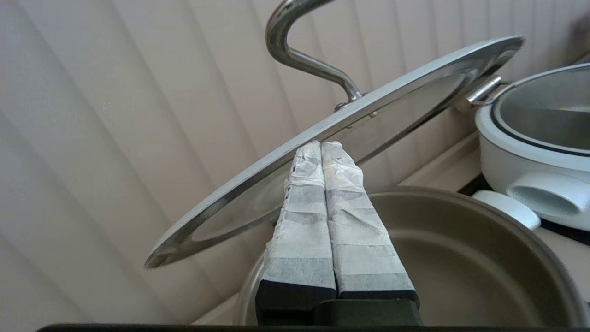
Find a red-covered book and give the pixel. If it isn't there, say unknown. unknown
What's the distance from my viewpoint to pixel [9, 237]? No need to be exact. Spell it out. Thirty-one centimetres.
Locate a pot with one point. If it isn't there, say unknown. [460, 240]
